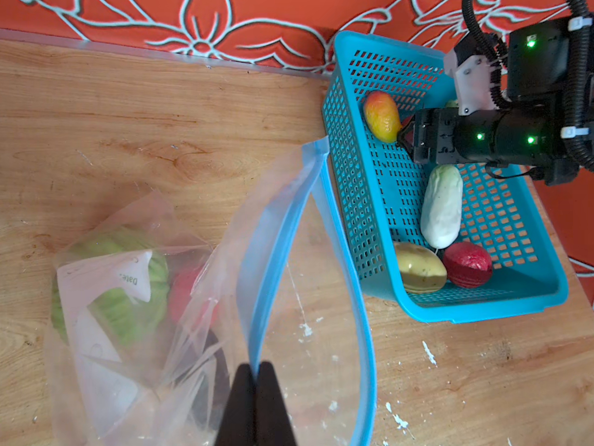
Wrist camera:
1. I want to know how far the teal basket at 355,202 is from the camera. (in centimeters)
41.4
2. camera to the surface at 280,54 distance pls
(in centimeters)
50.2
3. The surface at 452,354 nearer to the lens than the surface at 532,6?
Yep.
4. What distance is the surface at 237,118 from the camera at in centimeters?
43.6
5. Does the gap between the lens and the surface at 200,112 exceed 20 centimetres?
Yep.
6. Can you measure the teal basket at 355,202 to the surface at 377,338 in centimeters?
16.2
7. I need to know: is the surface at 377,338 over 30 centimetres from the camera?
Yep.
